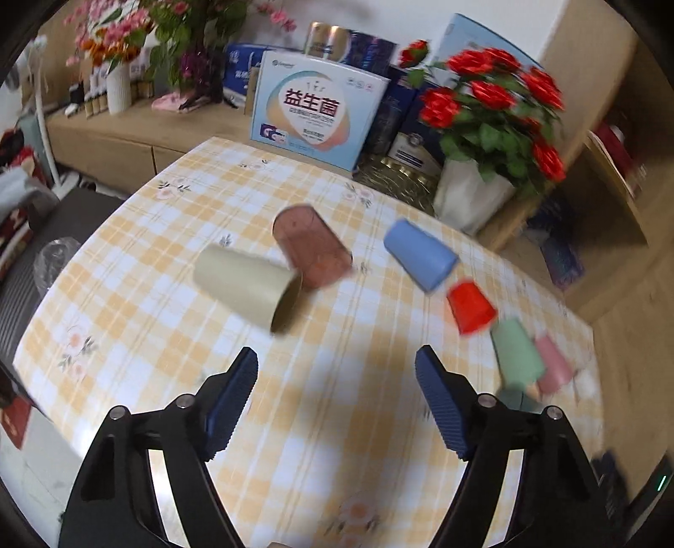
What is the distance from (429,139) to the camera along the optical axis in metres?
0.609

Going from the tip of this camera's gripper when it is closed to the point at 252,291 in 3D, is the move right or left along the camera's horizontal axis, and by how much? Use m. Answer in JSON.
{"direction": "left", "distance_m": 0.076}

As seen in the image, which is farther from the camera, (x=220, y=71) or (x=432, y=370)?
(x=220, y=71)

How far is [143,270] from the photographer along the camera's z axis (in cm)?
26.1

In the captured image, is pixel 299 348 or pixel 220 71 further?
pixel 220 71

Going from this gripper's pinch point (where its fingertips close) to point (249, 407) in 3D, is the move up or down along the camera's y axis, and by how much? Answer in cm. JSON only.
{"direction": "down", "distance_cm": 8.9}

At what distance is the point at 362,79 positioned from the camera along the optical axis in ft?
1.302

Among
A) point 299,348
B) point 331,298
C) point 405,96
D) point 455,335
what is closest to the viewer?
point 299,348

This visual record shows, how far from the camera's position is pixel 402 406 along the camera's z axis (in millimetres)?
263

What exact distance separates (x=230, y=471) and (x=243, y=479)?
0.046 ft

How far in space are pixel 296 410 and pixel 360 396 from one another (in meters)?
0.071

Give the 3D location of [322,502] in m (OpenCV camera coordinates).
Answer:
(-0.013, 0.213, 0.181)

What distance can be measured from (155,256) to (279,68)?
0.451m

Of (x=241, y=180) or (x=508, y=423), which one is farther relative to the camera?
(x=241, y=180)

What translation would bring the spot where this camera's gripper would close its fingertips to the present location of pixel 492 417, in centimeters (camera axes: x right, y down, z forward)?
(5.0, 0.9, -6.8)

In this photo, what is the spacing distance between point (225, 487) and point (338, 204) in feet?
1.422

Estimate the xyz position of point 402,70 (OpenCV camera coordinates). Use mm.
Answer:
(158, -500, 453)

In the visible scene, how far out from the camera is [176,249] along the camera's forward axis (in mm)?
293

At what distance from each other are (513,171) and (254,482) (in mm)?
543

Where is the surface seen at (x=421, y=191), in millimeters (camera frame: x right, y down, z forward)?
(218, -227, 613)

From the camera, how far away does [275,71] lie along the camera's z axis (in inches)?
16.09

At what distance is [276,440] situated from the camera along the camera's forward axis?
8.20 inches

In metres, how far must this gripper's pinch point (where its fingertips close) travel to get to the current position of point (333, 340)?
0.163

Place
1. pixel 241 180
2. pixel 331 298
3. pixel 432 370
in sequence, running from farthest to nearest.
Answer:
pixel 241 180 → pixel 331 298 → pixel 432 370

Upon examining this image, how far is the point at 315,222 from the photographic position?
30.3 centimetres

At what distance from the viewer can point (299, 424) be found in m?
0.225

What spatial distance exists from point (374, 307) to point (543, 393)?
0.353 meters
